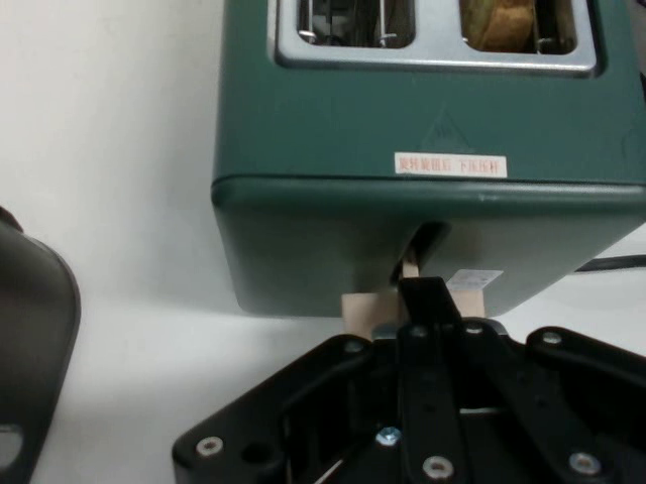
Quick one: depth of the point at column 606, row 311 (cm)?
About 31.7 centimeters
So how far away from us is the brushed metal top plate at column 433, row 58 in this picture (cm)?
About 17.1 centimeters
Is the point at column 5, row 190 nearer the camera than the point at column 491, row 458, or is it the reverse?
The point at column 491, row 458
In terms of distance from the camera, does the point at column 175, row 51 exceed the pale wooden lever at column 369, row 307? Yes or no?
Yes
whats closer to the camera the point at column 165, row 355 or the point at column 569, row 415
The point at column 569, row 415
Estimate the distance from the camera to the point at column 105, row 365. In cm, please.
About 29.3 centimeters
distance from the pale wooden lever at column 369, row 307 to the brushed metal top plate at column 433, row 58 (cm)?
About 8.6 centimeters
